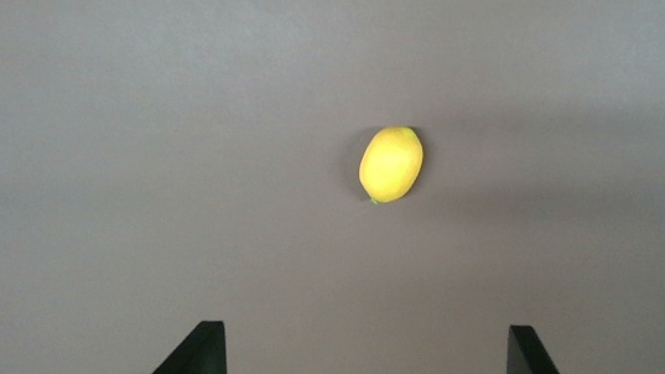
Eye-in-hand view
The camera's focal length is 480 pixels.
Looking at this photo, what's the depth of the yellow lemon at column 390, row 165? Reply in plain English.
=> The distance from the camera to the yellow lemon at column 390, row 165 is 19.6 in.
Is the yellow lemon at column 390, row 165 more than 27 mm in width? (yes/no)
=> yes
